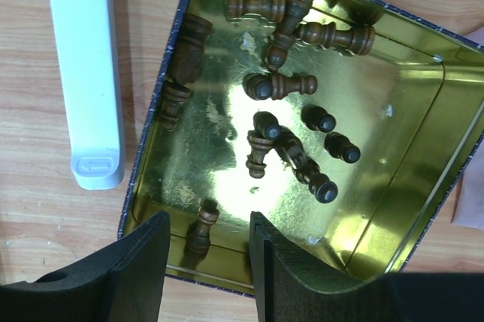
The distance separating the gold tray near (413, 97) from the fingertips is 16.4 cm.
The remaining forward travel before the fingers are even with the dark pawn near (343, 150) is 6.0 cm.
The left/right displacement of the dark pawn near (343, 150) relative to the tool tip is 8.0 cm to the right.
